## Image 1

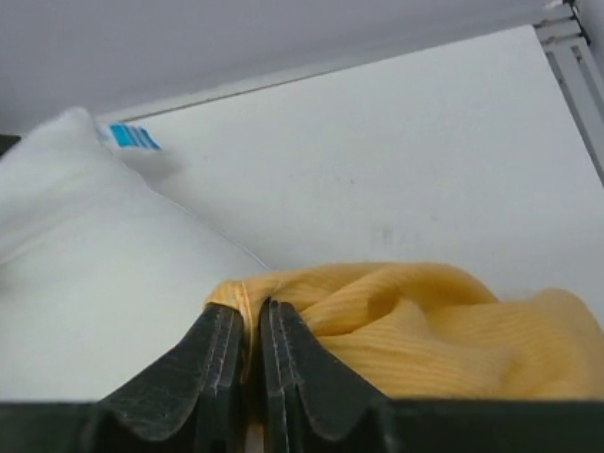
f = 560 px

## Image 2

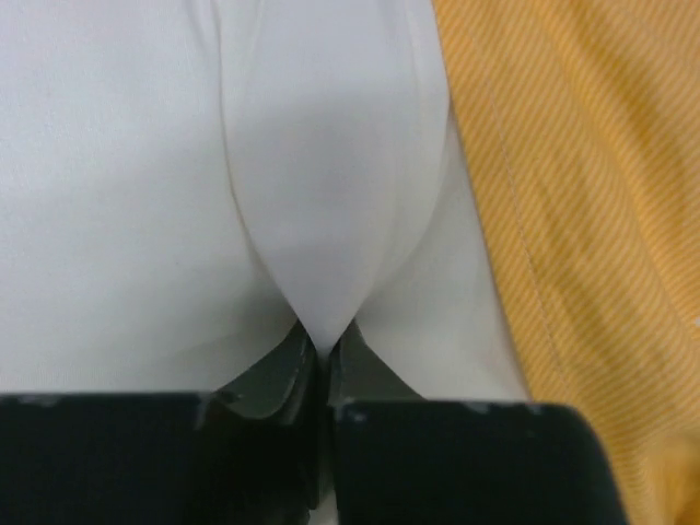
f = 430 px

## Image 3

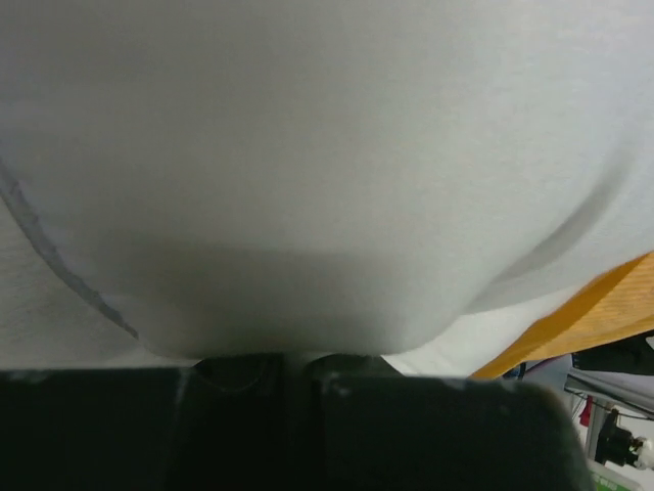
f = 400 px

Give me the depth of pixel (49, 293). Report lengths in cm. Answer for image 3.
Its depth is about 14.3cm.
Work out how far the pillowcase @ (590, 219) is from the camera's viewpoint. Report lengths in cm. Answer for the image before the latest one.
13.1cm.
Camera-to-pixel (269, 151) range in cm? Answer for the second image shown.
Estimated at 13.9cm.
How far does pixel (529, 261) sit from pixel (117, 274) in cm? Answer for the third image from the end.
That's roughly 41.3cm.
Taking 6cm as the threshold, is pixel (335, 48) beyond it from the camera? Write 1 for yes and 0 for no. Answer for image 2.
1
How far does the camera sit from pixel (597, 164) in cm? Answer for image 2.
The depth is 12.8cm.
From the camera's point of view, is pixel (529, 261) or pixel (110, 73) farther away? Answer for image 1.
Pixel (110, 73), I'd say.
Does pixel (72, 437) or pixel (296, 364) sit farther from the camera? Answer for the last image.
Looks like pixel (296, 364).
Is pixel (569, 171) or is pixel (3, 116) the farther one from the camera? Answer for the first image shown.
Pixel (3, 116) sits farther back.
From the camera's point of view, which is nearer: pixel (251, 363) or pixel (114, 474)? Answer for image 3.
Looks like pixel (114, 474).
